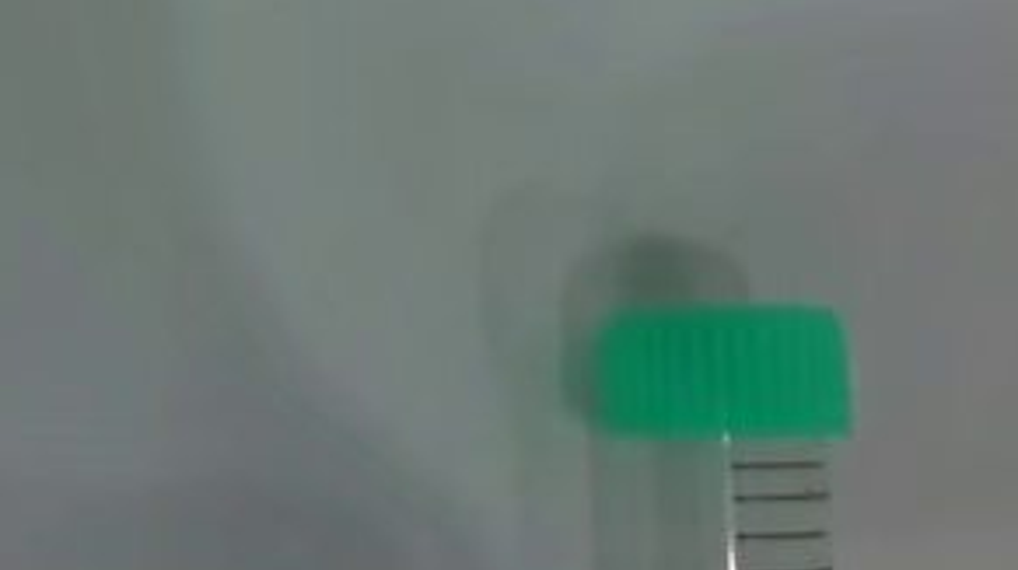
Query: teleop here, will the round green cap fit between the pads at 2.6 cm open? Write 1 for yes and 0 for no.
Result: 1
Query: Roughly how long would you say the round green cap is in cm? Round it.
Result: About 3 cm.
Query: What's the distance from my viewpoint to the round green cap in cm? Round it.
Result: The depth is 25 cm.
